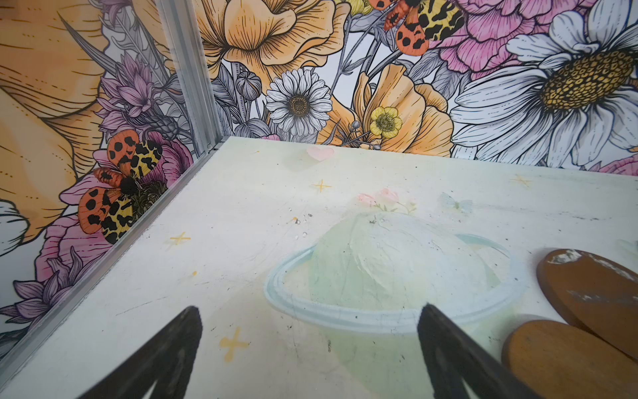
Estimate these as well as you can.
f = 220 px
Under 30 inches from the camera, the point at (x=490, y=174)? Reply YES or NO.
YES
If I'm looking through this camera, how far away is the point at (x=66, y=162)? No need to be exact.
Approximately 23 centimeters.
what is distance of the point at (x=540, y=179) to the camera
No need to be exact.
The camera is 37 centimeters from the point at (x=540, y=179).
